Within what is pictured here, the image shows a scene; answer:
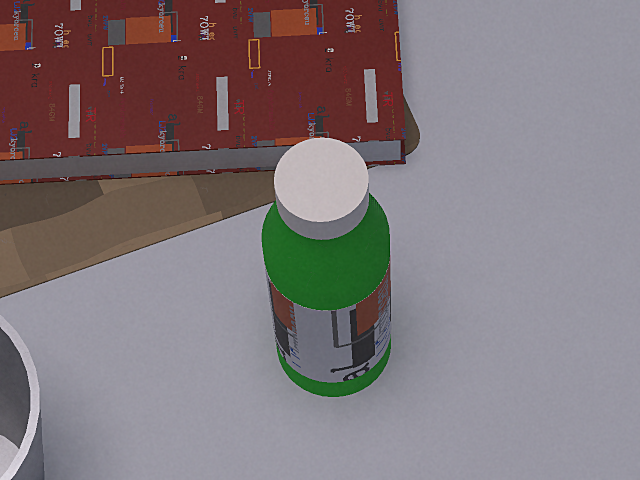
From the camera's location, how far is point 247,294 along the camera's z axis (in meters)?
0.79

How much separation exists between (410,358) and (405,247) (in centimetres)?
4.6

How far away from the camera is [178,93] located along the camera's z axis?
31.62 inches

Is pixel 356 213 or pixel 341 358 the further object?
pixel 341 358

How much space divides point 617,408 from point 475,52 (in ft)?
0.52

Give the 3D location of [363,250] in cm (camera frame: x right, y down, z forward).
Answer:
(1.4, 0.3, 67.8)

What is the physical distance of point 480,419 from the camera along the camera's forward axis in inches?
30.11

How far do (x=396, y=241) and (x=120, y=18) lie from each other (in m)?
0.14

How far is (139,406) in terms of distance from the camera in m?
0.77

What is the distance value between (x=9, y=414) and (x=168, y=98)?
0.14 meters

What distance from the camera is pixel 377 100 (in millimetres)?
799

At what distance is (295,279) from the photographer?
0.68 metres

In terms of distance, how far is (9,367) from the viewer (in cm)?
70.5

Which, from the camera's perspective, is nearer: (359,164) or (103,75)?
(359,164)

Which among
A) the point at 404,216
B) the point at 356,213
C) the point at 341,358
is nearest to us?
the point at 356,213

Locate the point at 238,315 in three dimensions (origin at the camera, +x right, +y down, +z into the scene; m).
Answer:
(-0.031, 0.029, 0.786)

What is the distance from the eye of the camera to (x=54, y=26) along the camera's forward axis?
2.684 ft
